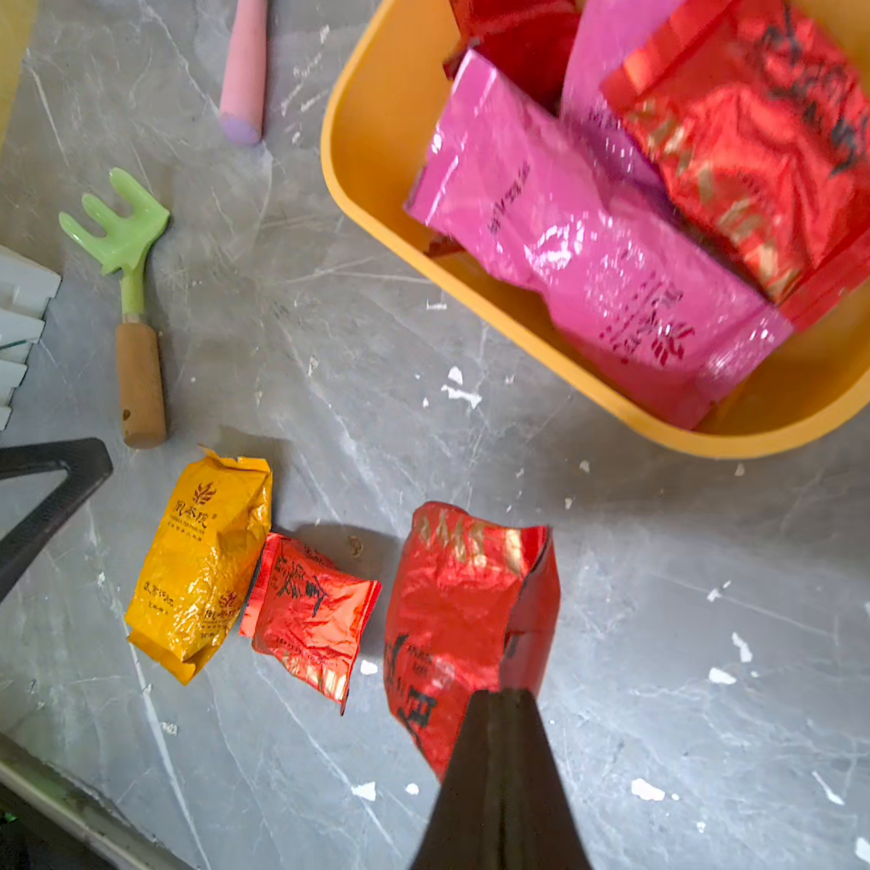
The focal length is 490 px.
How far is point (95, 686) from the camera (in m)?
0.324
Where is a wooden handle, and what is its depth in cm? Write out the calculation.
Position in the image: (136, 339)
Endpoints: (135, 323), (146, 447)
Size in pixels = √((146 - 135)² + (447 - 323)²) = 124 px
Real size ≈ 8.2 cm
Distance from the camera = focal length × real size / size in pixels = 490 × 8.2 / 124 = 32.4 cm
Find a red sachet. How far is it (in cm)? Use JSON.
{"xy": [789, 170], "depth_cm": 14.6}
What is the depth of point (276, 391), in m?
0.302
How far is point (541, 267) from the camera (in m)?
0.170
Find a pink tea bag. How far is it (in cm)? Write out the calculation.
Position in the image: (562, 230)
Endpoints: (437, 127), (739, 383)
Size in pixels = √((739 - 437)² + (383 - 127)²) = 396 px
Real size ≈ 14.0 cm
Distance from the camera = focal length × real size / size in pixels = 490 × 14.0 / 396 = 17.3 cm
